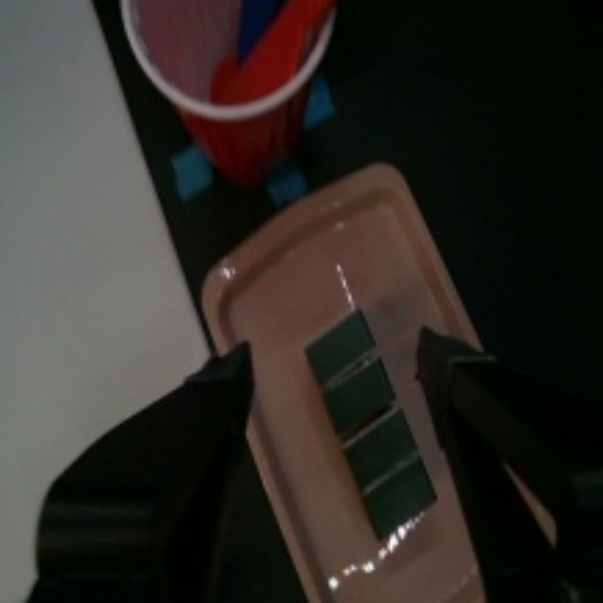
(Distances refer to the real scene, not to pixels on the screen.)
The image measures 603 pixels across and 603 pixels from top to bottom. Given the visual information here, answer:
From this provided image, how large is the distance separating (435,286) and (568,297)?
0.10m

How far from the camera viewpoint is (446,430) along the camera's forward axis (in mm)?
123

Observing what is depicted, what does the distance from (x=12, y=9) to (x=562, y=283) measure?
1.448 ft

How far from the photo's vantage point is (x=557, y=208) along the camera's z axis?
0.31 metres

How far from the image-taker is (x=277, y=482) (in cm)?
27.1

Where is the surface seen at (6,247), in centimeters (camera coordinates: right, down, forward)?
(-20.6, -2.8, 30.7)

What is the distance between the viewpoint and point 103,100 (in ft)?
1.07

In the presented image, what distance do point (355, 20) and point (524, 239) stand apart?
18.0cm

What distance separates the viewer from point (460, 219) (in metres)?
0.31

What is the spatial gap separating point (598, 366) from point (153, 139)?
33.7 cm

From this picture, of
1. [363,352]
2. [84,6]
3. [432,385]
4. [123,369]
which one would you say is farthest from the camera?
[84,6]

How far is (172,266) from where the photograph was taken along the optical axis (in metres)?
0.30

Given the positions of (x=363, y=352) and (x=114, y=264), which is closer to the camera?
(x=363, y=352)

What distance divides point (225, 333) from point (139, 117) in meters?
0.14

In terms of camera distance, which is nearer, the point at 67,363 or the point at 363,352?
the point at 363,352

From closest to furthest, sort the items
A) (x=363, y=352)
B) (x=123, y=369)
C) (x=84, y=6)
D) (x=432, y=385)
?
(x=432, y=385) < (x=363, y=352) < (x=123, y=369) < (x=84, y=6)

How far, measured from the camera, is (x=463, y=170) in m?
0.32

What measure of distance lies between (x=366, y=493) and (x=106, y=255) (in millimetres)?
212

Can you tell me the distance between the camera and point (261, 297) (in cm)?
30.0

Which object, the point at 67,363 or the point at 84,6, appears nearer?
the point at 67,363

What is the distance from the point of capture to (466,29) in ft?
1.11

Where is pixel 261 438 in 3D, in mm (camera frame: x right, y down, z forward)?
(-25, 65, 275)

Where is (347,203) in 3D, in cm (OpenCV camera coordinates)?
(3.2, -5.2, 30.5)
